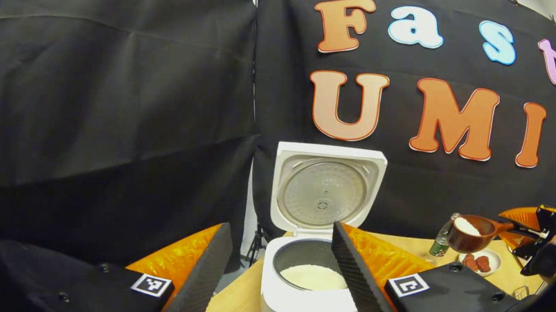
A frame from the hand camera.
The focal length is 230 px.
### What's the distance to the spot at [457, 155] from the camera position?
About 64 cm

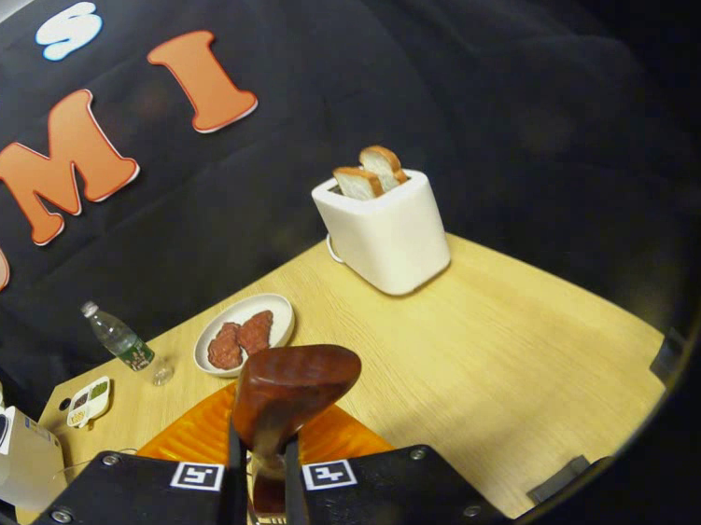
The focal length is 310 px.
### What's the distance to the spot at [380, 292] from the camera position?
About 46 cm

